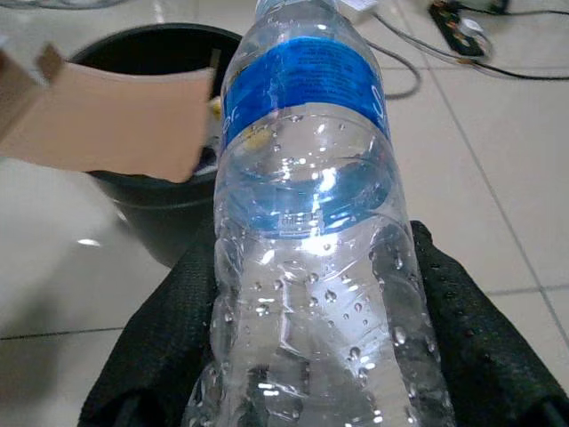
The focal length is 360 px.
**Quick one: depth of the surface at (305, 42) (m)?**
0.094 m

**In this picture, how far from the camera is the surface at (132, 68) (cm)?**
45.5 cm

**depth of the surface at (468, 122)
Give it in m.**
0.790 m

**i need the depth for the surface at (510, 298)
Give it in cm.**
57.7 cm

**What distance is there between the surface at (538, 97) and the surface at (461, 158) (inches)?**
12.4 in

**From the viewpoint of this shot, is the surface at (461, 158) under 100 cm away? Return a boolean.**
True

